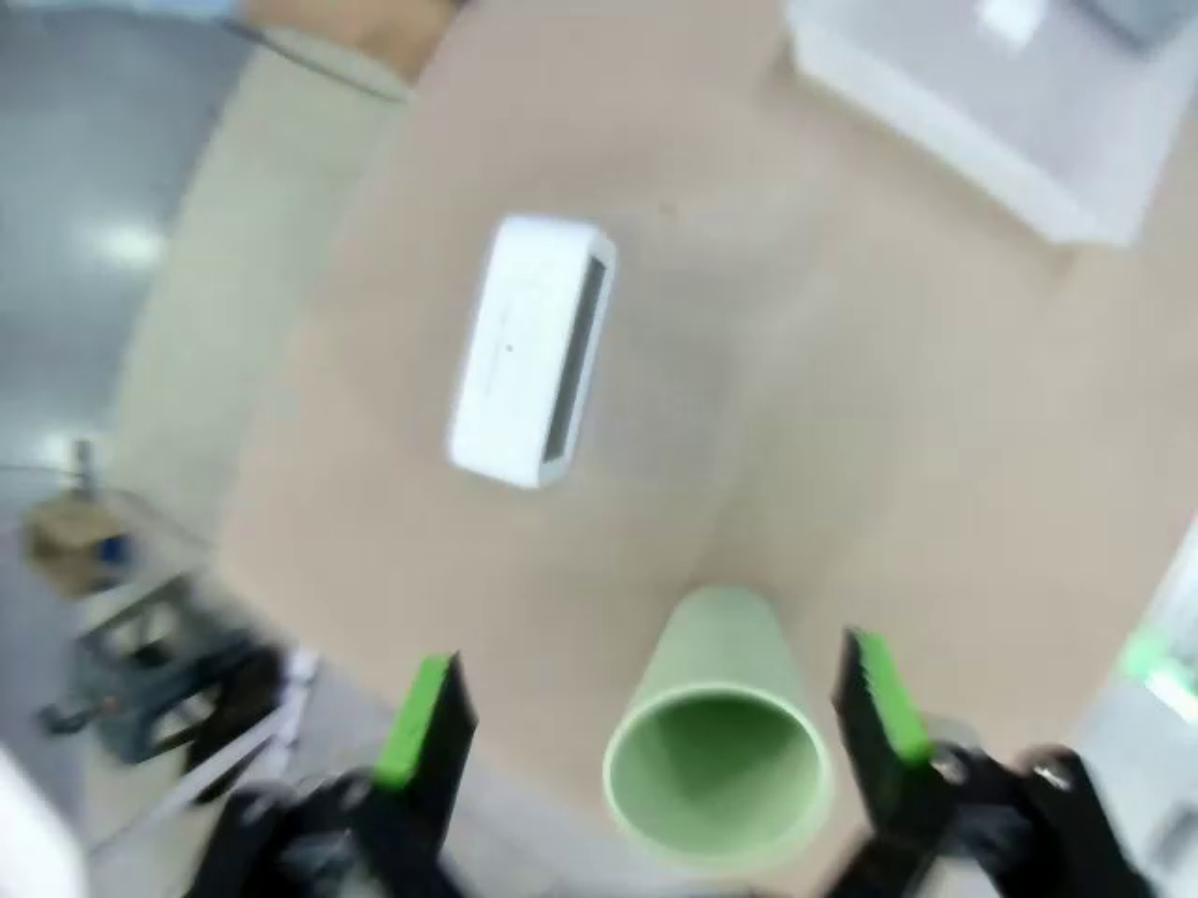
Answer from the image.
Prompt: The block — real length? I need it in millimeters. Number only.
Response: 132

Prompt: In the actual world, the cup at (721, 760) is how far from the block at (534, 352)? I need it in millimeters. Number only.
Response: 222

